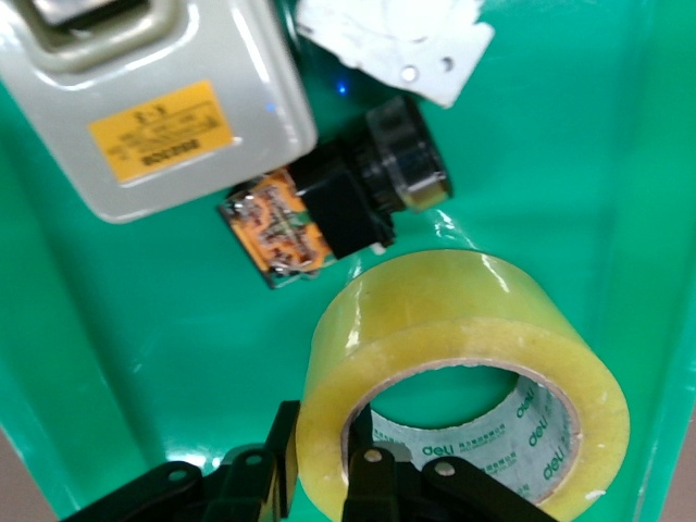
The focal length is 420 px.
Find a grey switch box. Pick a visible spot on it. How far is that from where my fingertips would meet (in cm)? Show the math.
Where the fingertips would meet: pixel (324, 425), depth ≈ 16.4 cm
Grey switch box: pixel (141, 98), depth ≈ 9.0 cm
Ahead = object depth − fingertip depth = 9.0 − 16.4 = -7.4 cm
Right of the fingertips ≈ -3.5 cm
Down from the fingertips ≈ -9.8 cm
Straight-line distance = √(ahead² + right² + down²) = √((-7.4)² + (-3.5)² + (-9.8)²) = 12.8 cm
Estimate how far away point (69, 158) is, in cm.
9.5
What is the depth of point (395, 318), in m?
0.126
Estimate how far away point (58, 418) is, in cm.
16.5
